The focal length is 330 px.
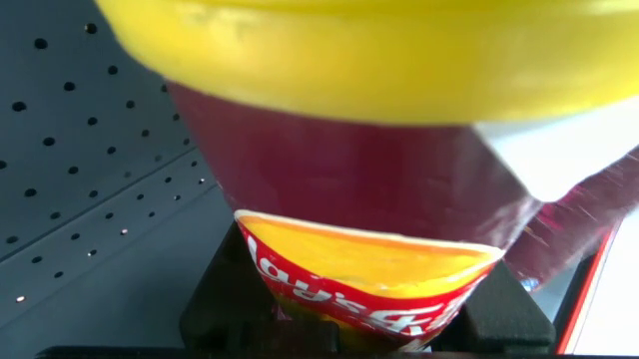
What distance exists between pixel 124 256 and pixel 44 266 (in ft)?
0.175

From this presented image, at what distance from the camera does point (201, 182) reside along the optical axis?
301 millimetres

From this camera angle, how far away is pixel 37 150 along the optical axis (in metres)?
0.187

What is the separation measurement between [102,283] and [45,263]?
0.043 metres

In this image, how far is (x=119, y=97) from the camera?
20.6 centimetres

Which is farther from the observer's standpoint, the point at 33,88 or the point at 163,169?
the point at 163,169

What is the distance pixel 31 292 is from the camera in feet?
0.758

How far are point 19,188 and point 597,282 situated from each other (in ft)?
1.398

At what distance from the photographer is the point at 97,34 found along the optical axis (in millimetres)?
178

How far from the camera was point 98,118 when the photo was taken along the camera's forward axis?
203 mm

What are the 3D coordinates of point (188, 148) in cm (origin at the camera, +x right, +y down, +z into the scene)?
(-10.9, -3.0, 27.0)

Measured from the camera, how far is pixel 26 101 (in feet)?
0.560

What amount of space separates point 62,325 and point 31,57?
19.1 centimetres

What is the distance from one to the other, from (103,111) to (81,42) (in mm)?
42

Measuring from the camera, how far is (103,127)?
208 millimetres

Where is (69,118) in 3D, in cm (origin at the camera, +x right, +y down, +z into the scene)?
(-14.8, -3.9, 19.0)

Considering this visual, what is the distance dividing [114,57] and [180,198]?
0.440 feet

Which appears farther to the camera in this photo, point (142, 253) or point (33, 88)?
point (142, 253)

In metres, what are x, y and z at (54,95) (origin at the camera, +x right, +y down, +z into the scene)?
(-0.147, -0.049, 0.178)

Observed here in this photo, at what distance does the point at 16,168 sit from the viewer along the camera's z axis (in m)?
0.184

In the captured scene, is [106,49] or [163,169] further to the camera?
[163,169]
